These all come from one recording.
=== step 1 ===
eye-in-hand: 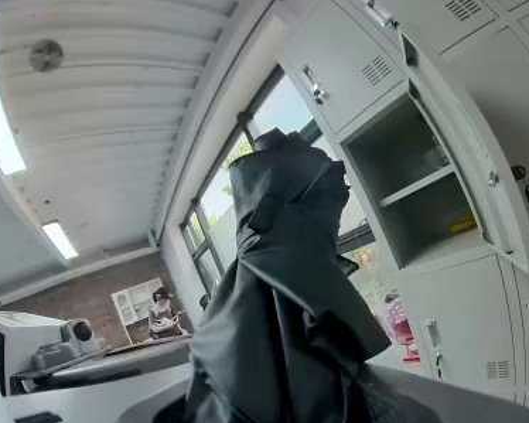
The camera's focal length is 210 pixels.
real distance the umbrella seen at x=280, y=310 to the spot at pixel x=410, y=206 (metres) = 0.97
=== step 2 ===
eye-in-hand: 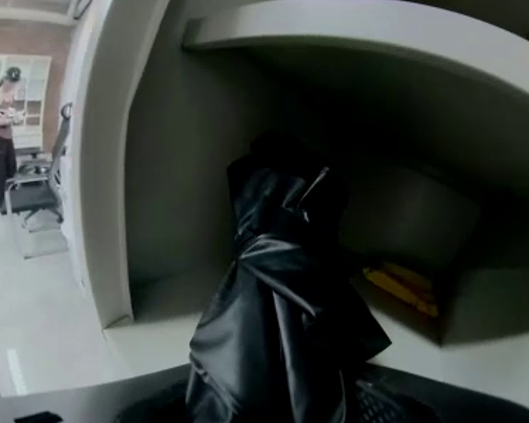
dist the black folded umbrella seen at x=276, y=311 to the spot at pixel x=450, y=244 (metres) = 0.38
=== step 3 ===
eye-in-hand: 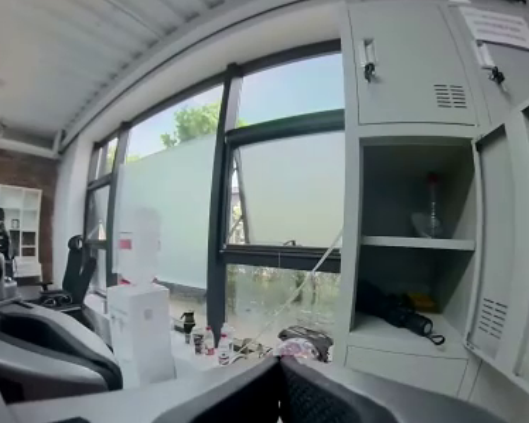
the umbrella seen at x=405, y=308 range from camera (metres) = 0.40
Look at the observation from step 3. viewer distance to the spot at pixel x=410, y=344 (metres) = 0.31
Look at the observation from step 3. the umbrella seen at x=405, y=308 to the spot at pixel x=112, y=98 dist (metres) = 3.08
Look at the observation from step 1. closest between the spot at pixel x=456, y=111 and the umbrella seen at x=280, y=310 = umbrella seen at x=280, y=310
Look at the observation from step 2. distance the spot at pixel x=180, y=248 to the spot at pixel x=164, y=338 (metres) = 0.09
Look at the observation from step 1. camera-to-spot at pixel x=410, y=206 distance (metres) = 0.81
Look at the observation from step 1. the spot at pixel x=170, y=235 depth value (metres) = 3.72
